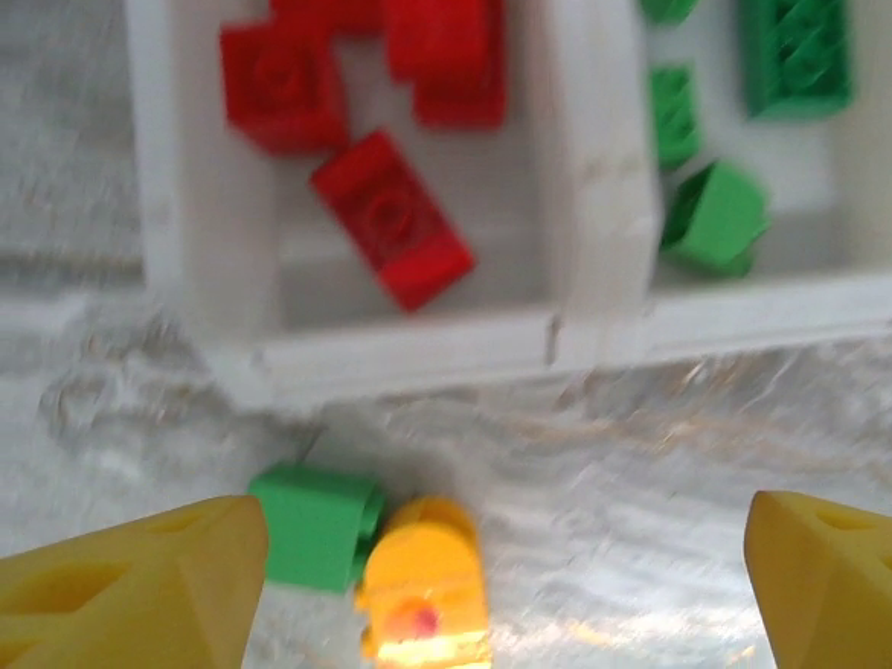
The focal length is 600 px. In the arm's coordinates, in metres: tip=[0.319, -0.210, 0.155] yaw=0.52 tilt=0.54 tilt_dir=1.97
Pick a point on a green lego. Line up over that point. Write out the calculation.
Green lego: pixel (324, 515)
Where the gripper would land: (478, 427)
Error right in the image ~ -0.051 m
Error up in the image ~ -0.024 m
Image right, in the arm's axes = (cos(yaw), sin(yaw)) = (cos(0.52), sin(0.52)) = (0.868, 0.497)
Image up, in the arm's axes = (-sin(yaw), cos(yaw)) = (-0.497, 0.868)
Move = error right * image right + error up * image up = -0.051 * (0.868, 0.497) + (-0.024) * (-0.497, 0.868) = (-0.032, -0.046) m
New position = tip + move = (0.319, -0.210) + (-0.032, -0.046) = (0.287, -0.256) m
Length of the move = sqrt((-0.032)**2 + (-0.046)**2) = 0.056 m
Lined up before moving (within 0.02 m)? 0.056 >= 0.02, so no
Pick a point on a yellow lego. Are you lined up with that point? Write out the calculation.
Yellow lego: pixel (421, 592)
Where the gripper would land: (478, 427)
Error right in the image ~ -0.019 m
Error up in the image ~ -0.049 m
Image right, in the arm's axes = (cos(yaw), sin(yaw)) = (cos(0.52), sin(0.52)) = (0.868, 0.497)
Image up, in the arm's axes = (-sin(yaw), cos(yaw)) = (-0.497, 0.868)
Move = error right * image right + error up * image up = -0.019 * (0.868, 0.497) + (-0.049) * (-0.497, 0.868) = (0.008, -0.052) m
New position = tip + move = (0.319, -0.210) + (0.008, -0.052) = (0.327, -0.262) m
Length of the move = sqrt(0.008**2 + (-0.052)**2) = 0.053 m
Lined up (within 0.02 m)? 0.053 >= 0.02, so no
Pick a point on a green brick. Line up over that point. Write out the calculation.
Green brick: pixel (717, 218)
Where the gripper would land: (478, 427)
Error right in the image ~ 0.080 m
Error up in the image ~ 0.074 m
Image right, in the arm's axes = (cos(yaw), sin(yaw)) = (cos(0.52), sin(0.52)) = (0.868, 0.497)
Image up, in the arm's axes = (-sin(yaw), cos(yaw)) = (-0.497, 0.868)
Move = error right * image right + error up * image up = 0.080 * (0.868, 0.497) + 0.074 * (-0.497, 0.868) = (0.033, 0.104) m
New position = tip + move = (0.319, -0.210) + (0.033, 0.104) = (0.352, -0.106) m
Length of the move = sqrt(0.033**2 + 0.104**2) = 0.109 m
Lined up before moving (within 0.02 m)? 0.109 >= 0.02, so no
